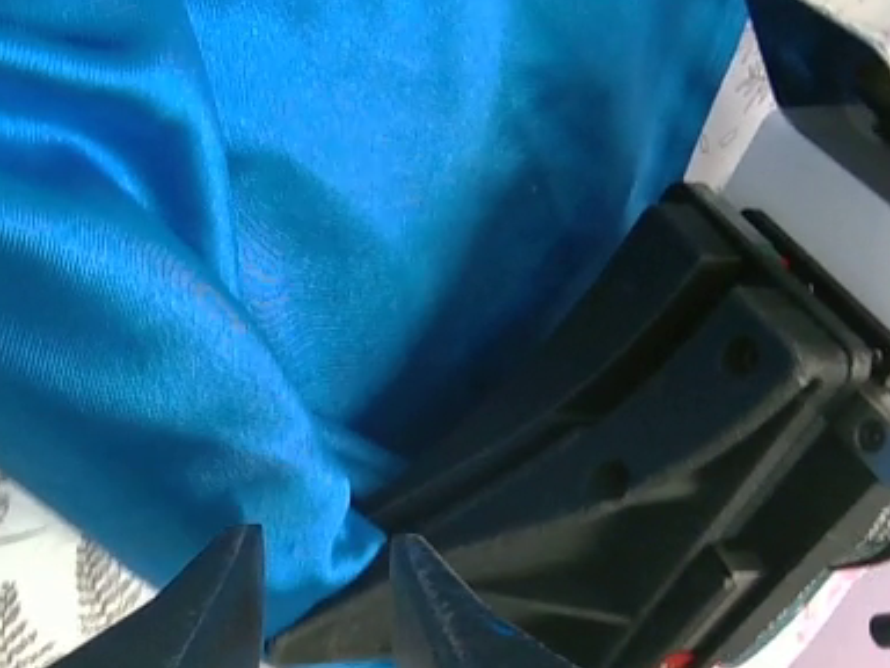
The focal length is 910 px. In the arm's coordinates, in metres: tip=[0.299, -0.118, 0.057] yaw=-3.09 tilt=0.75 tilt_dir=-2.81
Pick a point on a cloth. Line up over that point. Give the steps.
Cloth: pixel (188, 186)
Spot straight below the gripper: (266, 502)
Offset right in the picture: about -0.001 m
Offset up in the picture: about 0.053 m
Picture right, in the arm's axes = (cos(yaw), sin(yaw)) = (cos(-3.09), sin(-3.09)) = (-0.999, -0.052)
Picture up, in the arm's axes = (-sin(yaw), cos(yaw)) = (0.052, -0.999)
Move = offset right * picture right + offset up * picture up = -0.001 * (-0.999, -0.052) + 0.053 * (0.052, -0.999) = (0.004, -0.053) m
Target = tip + move = (0.299, -0.118) + (0.004, -0.053) = (0.303, -0.171) m
Length of the move = sqrt(0.004^2 + (-0.053)^2) = 0.053 m
Already lined up (within 0.02 m)? 0.053 >= 0.02, so no
